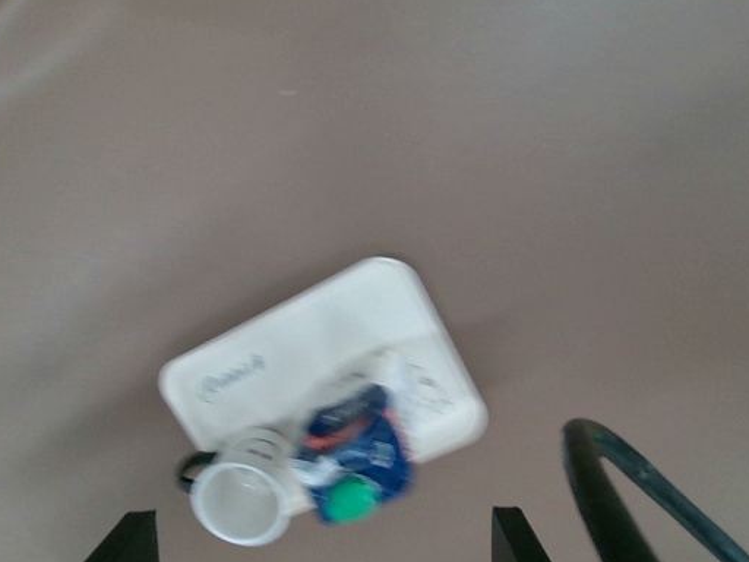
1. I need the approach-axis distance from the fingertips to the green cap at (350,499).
25.1 cm along the approach axis.
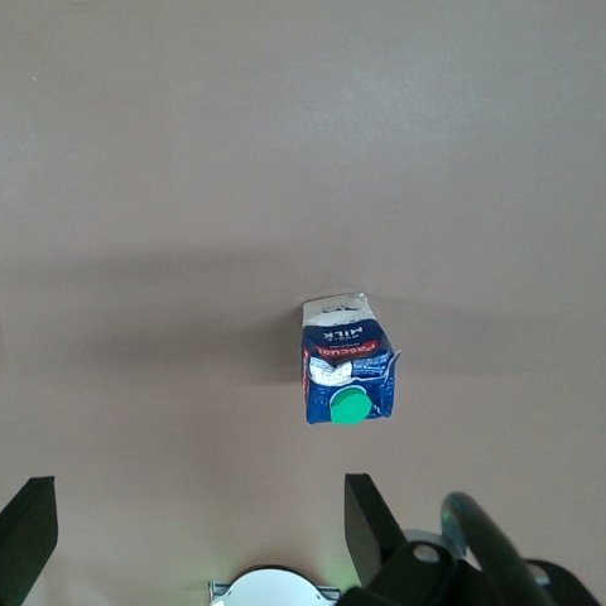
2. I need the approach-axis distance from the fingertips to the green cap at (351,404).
22.6 cm along the approach axis.
